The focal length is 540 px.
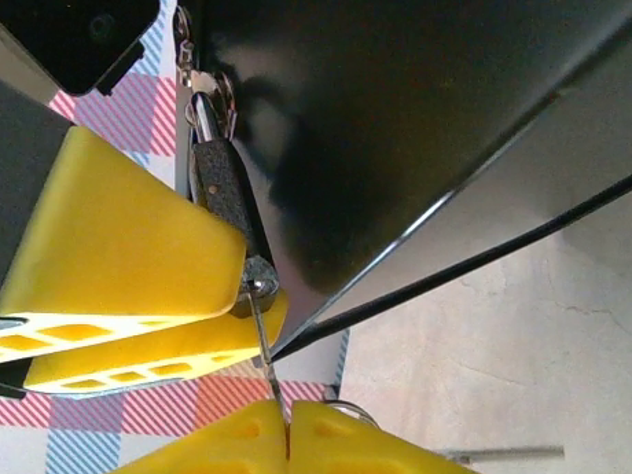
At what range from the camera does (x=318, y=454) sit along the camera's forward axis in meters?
0.072

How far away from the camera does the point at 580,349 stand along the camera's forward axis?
0.868ft

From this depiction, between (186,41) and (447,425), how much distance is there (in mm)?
332

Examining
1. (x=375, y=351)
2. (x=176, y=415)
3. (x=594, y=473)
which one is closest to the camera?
(x=594, y=473)

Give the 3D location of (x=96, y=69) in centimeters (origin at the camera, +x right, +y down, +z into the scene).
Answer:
(-6.6, -5.0, 15.7)

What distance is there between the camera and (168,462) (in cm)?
6.9

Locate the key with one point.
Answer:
[265, 351]

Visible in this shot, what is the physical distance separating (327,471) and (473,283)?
31.7cm

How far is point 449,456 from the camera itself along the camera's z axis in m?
0.373

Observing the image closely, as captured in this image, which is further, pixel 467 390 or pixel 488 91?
pixel 467 390

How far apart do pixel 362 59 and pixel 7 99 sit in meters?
0.064

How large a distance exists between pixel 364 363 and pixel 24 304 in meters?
0.506

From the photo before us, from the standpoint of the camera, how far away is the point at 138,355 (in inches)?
4.67

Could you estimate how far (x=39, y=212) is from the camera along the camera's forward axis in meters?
0.084

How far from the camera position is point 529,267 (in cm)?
31.0

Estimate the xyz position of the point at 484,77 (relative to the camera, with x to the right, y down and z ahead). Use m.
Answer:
(0.019, -0.018, 0.063)

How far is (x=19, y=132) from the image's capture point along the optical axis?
0.090 m

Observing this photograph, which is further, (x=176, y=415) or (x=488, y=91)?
(x=176, y=415)
